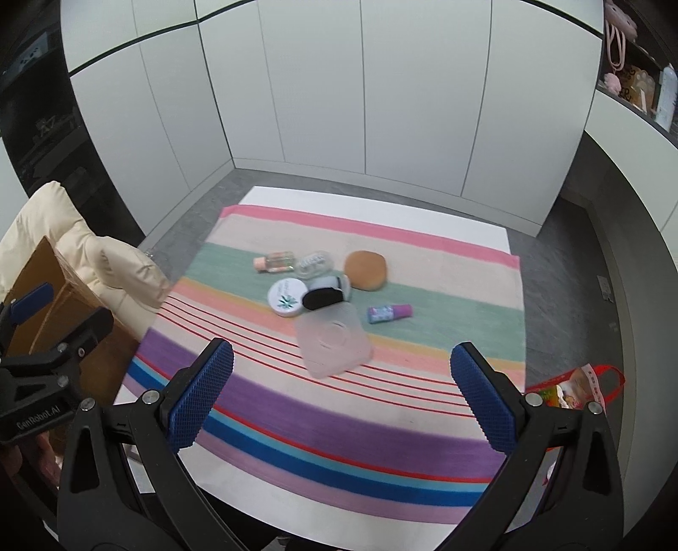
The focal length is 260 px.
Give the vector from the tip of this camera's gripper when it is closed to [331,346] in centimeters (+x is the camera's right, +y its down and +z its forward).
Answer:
(-1.1, 5.6, 16.6)

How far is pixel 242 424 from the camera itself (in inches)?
10.03

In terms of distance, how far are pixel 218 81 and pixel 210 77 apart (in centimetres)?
6.7

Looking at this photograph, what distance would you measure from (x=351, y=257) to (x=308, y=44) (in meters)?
1.004

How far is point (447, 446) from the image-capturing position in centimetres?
22.6

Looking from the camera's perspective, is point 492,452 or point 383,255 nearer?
point 492,452

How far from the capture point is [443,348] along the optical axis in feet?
0.998

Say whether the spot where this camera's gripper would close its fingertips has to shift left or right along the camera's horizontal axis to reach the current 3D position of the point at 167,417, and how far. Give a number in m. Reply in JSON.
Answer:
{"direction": "left", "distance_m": 0.052}

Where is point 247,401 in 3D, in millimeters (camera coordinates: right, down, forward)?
(-114, 164, 274)

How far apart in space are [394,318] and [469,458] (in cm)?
20.8

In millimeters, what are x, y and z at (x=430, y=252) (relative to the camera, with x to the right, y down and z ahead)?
(146, -24, 404)

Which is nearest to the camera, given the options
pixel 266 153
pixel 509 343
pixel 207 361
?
pixel 207 361

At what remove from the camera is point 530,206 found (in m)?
0.926

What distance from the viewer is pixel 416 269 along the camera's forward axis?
38.4cm

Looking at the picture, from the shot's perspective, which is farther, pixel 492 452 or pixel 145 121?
pixel 145 121

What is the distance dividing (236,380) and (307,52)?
1.172 meters

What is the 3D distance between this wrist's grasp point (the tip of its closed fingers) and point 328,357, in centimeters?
17.5

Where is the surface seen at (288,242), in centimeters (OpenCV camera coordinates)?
(-8.8, -4.1, 43.6)

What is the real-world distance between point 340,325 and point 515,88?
3.252 ft

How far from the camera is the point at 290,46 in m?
0.811

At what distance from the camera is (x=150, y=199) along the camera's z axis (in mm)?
1037

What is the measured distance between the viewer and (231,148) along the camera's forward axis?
4.686 ft

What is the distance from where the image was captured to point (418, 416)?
0.254 m

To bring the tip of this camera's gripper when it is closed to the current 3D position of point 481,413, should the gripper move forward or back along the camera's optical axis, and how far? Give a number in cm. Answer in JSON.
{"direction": "back", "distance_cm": 5.7}

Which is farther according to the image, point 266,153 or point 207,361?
point 266,153

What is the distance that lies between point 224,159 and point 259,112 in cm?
44.2

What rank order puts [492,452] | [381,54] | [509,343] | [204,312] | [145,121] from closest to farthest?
[492,452] < [509,343] < [204,312] < [381,54] < [145,121]
